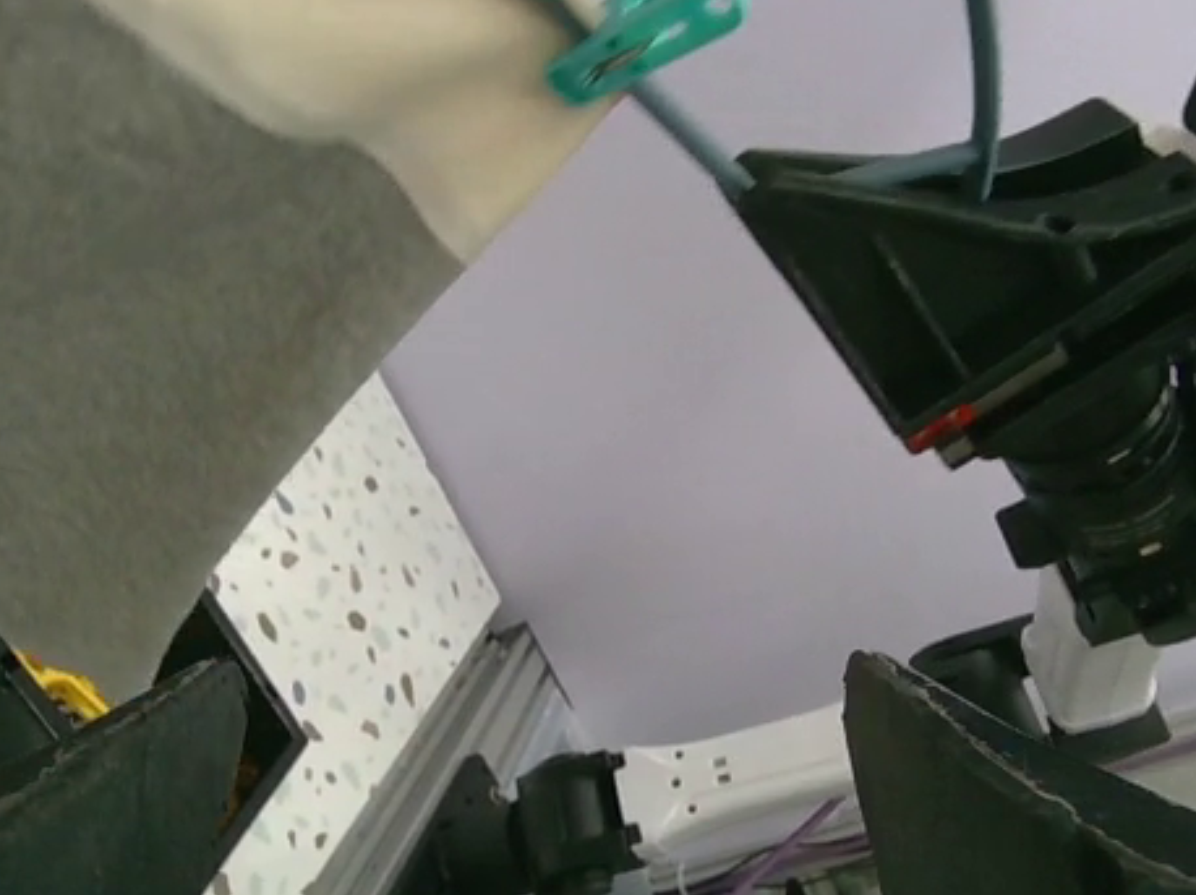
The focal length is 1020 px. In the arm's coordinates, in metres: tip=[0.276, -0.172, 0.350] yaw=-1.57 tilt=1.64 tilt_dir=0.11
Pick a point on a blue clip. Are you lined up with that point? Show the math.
Blue clip: at (685, 3)
Where the gripper would land if lowered straight down: left of the picture
Error right in the picture ≈ -0.037 m, ignoring height (the point only appears right of the landing spot because of the viewpoint)
Error up in the picture ≈ 0.123 m
Picture right, in the arm's axes = (cos(yaw), sin(yaw)) = (cos(-1.57), sin(-1.57)) = (0.001, -1.000)
Picture up, in the arm's axes = (-sin(yaw), cos(yaw)) = (1.000, 0.001)
Move = error right × picture right + error up × picture up = -0.037 × (0.001, -1.000) + 0.123 × (1.000, 0.001) = (0.123, 0.037) m
Target = tip + move = (0.276, -0.172) + (0.123, 0.037) = (0.399, -0.135) m
Distance to move = √(0.123² + 0.037²) = 0.128 m
Lined up (within 0.02 m)? 0.128 ≥ 0.02, so no
